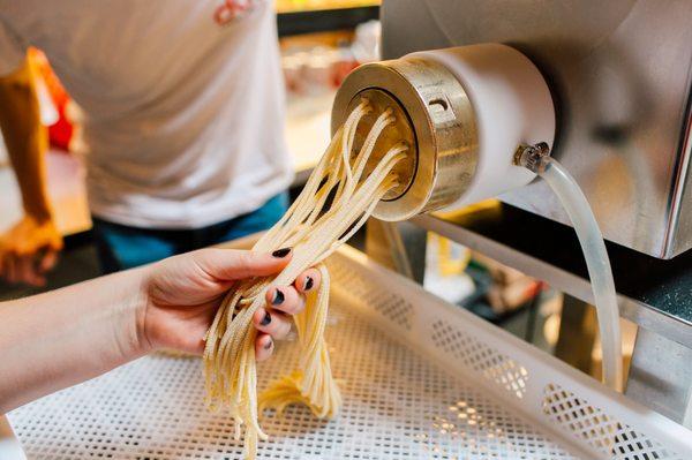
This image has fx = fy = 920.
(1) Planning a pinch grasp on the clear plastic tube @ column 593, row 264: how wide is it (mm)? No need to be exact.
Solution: Roughly 17 millimetres
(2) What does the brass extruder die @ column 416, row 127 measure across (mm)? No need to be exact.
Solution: Roughly 110 millimetres
